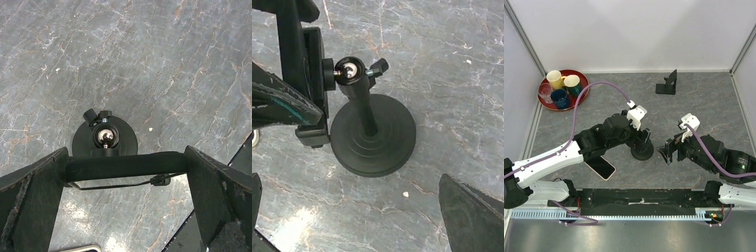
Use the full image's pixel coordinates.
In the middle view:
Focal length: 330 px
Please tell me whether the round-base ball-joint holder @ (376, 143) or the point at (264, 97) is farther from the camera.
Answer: the round-base ball-joint holder @ (376, 143)
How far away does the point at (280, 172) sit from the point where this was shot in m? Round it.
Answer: about 0.42 metres
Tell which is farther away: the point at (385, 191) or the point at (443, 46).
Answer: the point at (443, 46)
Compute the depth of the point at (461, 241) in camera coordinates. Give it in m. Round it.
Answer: about 0.12 metres
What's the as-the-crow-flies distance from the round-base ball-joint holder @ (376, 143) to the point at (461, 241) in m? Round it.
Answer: about 0.29 metres
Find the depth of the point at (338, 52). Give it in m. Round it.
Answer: about 0.48 metres
